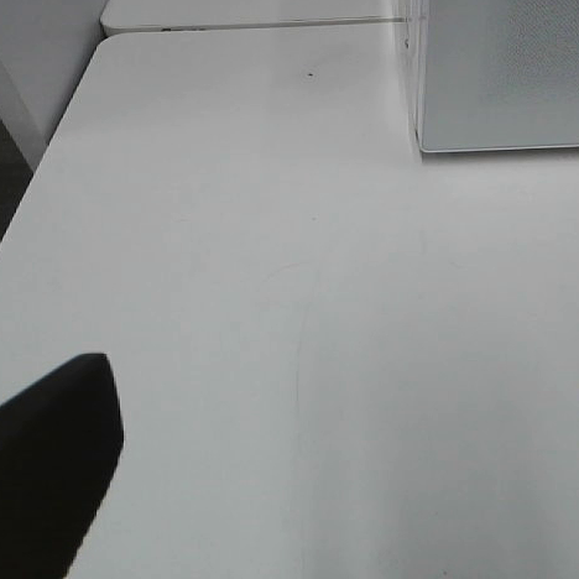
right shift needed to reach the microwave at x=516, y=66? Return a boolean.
true
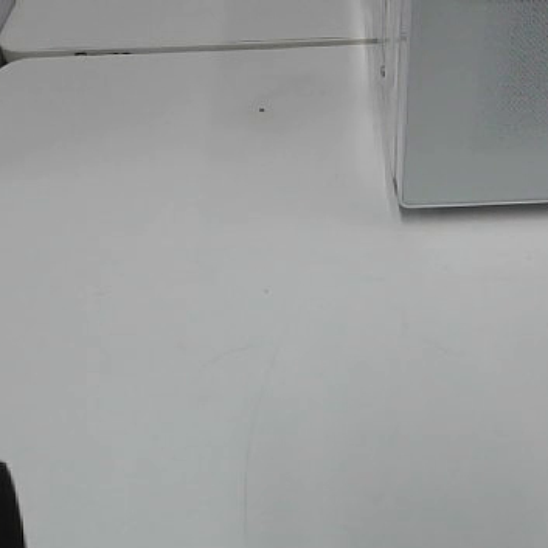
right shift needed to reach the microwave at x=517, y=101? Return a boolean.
true
